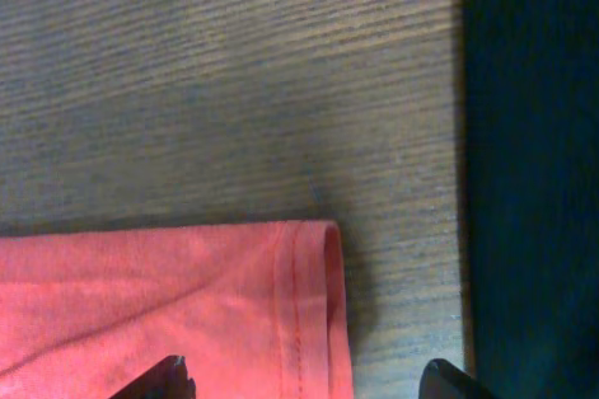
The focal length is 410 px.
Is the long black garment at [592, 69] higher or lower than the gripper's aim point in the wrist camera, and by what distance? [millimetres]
64 millimetres up
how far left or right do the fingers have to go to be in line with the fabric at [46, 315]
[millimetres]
78 millimetres to the left
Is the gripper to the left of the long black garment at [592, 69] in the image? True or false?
True
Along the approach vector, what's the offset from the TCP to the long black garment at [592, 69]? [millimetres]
Roughly 48 millimetres
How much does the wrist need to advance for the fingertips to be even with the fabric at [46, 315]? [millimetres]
Roughly 30 millimetres
